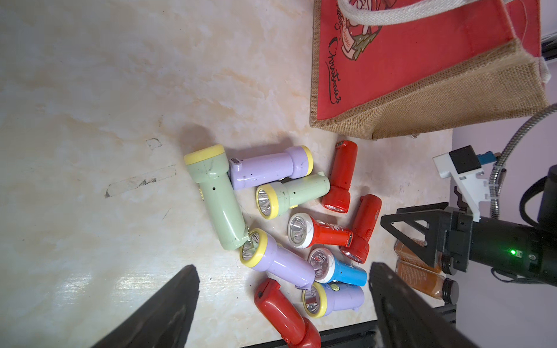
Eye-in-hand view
The photo places the spot at [119, 68] at a depth of 0.212 m.
Looking through the camera, the spot at [234, 294] is about 0.277 m away.
In the real scene, the spot at [160, 152] and the spot at [417, 284] are separated by 0.542 m, point to point.
